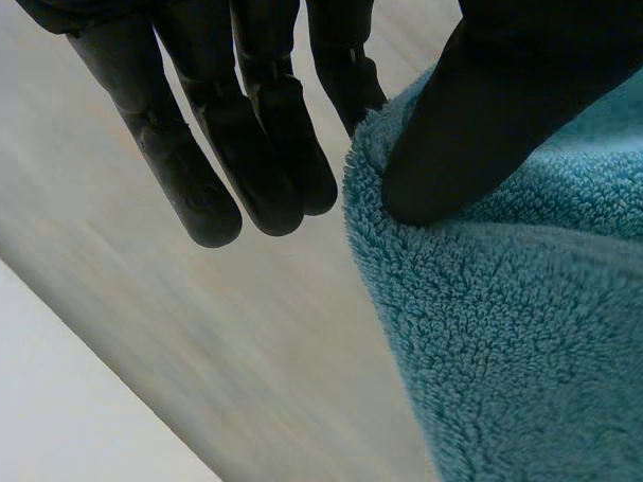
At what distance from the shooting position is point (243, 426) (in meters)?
0.546

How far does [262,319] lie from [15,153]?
38.2cm

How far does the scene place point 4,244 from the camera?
0.530 meters

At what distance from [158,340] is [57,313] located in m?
0.132

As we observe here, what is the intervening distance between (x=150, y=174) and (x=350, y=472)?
475 mm

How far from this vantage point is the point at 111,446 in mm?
494

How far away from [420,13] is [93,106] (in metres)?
0.435

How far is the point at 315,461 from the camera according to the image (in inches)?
21.72

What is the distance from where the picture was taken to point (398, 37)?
0.533 m

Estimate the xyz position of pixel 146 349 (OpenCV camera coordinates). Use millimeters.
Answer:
(-227, 140, 539)

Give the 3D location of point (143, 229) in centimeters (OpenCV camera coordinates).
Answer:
(-23.1, -1.5, 53.9)

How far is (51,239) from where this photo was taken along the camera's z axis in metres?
0.533

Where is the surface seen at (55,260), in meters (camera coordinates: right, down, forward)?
(-0.342, 0.025, 0.533)

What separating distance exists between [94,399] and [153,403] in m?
0.069

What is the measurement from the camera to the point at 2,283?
50.6cm

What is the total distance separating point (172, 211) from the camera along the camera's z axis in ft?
1.773

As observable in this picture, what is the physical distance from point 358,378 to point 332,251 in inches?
6.82

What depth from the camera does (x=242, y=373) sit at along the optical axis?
54.6 cm
